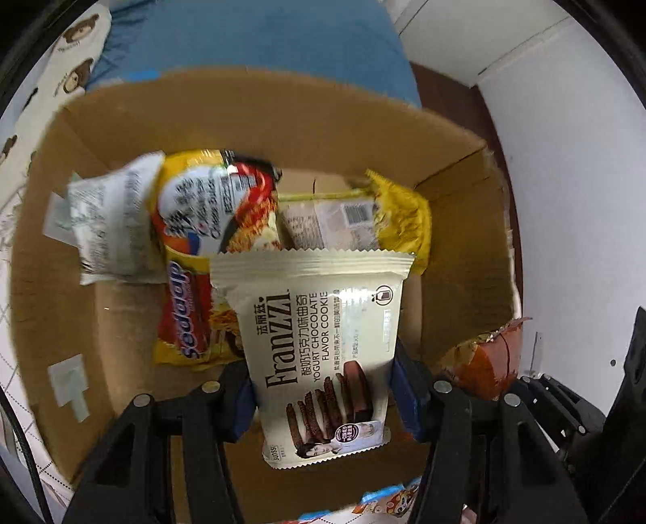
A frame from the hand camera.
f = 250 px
The 3D distance between the noodle pack at (202, 257) and the cream Franzzi cookie packet at (318, 346) comes to 4.1 inches.
Pixel (202, 468) and pixel (350, 257) sit about 3.1 inches from each other.
Subtracting the depth of the cream Franzzi cookie packet at (318, 346) from that of the noodle pack at (202, 257) gives 2.3 inches.
The estimated depth of pixel (202, 468) from the camera is 1.6 inches.
From the lens, pixel (350, 257) is about 3.4 inches away.
The z-distance from the camera to pixel (327, 379) is 3.6 inches.
From the lens, pixel (212, 296) is about 5.9 inches away.
